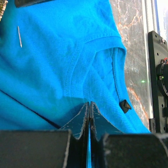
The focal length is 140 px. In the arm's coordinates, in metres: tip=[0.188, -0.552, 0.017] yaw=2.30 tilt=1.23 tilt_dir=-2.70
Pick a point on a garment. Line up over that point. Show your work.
Garment: pixel (64, 65)
Going straight down, the gripper lands at: (88, 105)
Error right in the picture ≈ -0.031 m
Error up in the picture ≈ 0.037 m
Picture right, in the arm's axes = (cos(yaw), sin(yaw)) = (cos(2.30), sin(2.30)) = (-0.666, 0.746)
Picture up, in the arm's axes = (-sin(yaw), cos(yaw)) = (-0.746, -0.666)
Move = error right * picture right + error up * picture up = -0.031 * (-0.666, 0.746) + 0.037 * (-0.746, -0.666) = (-0.007, -0.048) m
Target = tip + move = (0.188, -0.552) + (-0.007, -0.048) = (0.181, -0.600) m
Distance to move = sqrt((-0.007)^2 + (-0.048)^2) = 0.049 m
Lined up before the move (within 0.02 m)? 0.049 >= 0.02, so no
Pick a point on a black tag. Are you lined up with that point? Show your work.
Black tag: pixel (125, 105)
Going straight down, the gripper lands at: (88, 105)
Error right in the picture ≈ 0.057 m
Error up in the picture ≈ 0.003 m
Picture right, in the arm's axes = (cos(yaw), sin(yaw)) = (cos(2.30), sin(2.30)) = (-0.666, 0.746)
Picture up, in the arm's axes = (-sin(yaw), cos(yaw)) = (-0.746, -0.666)
Move = error right * picture right + error up * picture up = 0.057 * (-0.666, 0.746) + 0.003 * (-0.746, -0.666) = (-0.040, 0.041) m
Target = tip + move = (0.188, -0.552) + (-0.040, 0.041) = (0.148, -0.511) m
Distance to move = sqrt((-0.040)^2 + 0.041^2) = 0.057 m
Lined up (within 0.02 m)? 0.057 >= 0.02, so no
